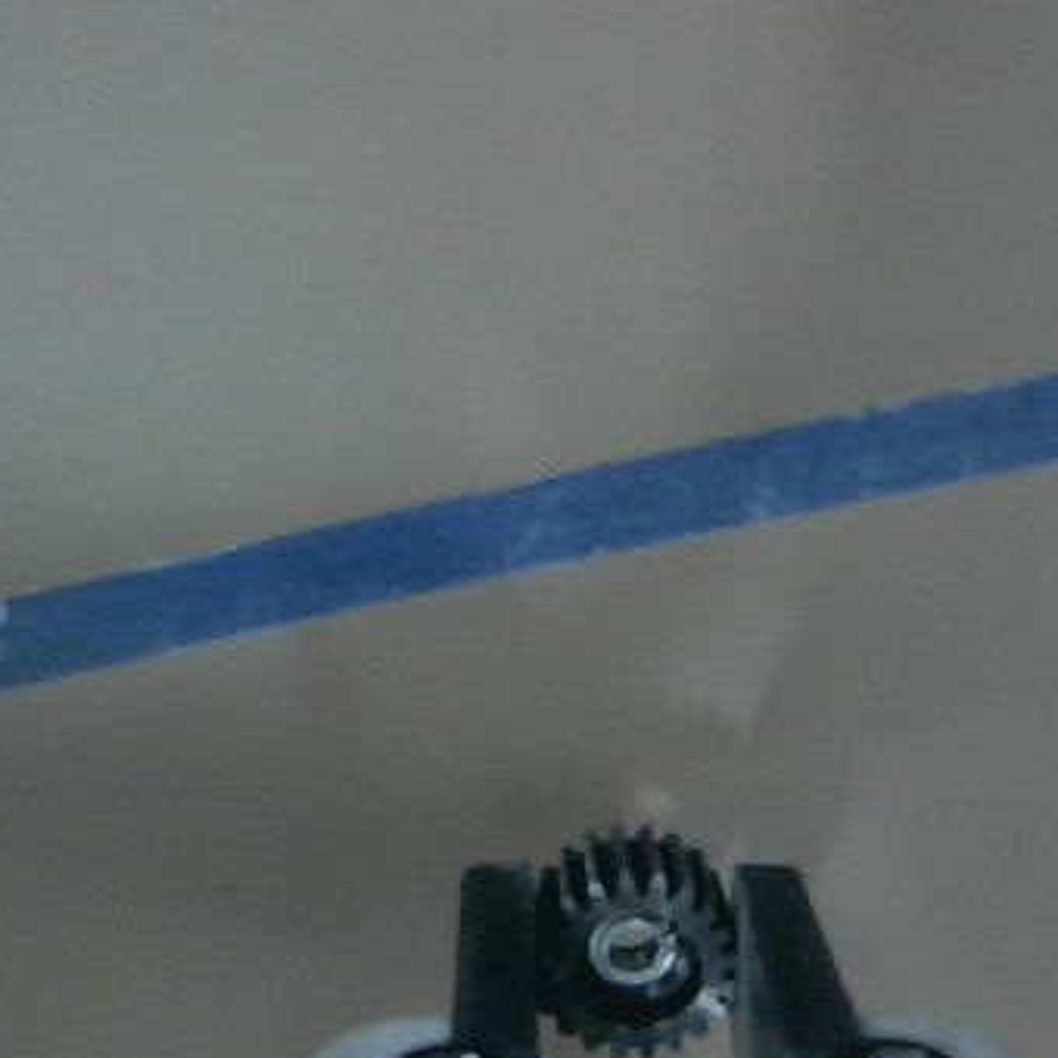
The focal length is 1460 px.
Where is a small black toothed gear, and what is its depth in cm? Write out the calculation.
Position in the image: (639, 931)
Endpoints: (637, 832), (637, 1050)
Apparent size = 1050 - 832 = 218 px
Physical size ≈ 2.3 cm
Distance from the camera = focal length * physical size / apparent size = 1460 * 2.3 / 218 = 15.4 cm
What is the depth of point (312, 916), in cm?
18.4
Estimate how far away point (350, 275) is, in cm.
16.2
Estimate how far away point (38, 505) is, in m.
0.168
